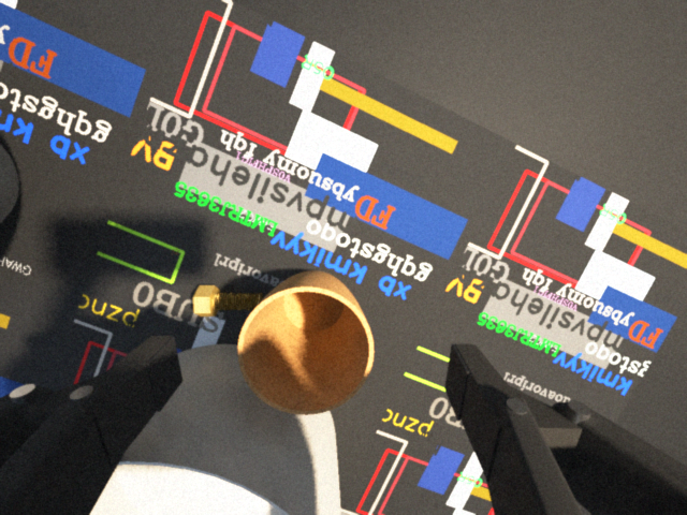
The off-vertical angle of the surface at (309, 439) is 1°.
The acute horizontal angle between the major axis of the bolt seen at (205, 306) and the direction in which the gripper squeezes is 0°.
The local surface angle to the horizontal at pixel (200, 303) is 1°.
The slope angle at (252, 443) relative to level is 90°.
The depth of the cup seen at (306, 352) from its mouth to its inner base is 6.3 cm.
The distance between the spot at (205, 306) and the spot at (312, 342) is 6.1 cm.
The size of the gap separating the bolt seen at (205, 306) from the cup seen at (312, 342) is 1.0 cm.
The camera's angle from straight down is 9°.
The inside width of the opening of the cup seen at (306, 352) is 4.6 cm.
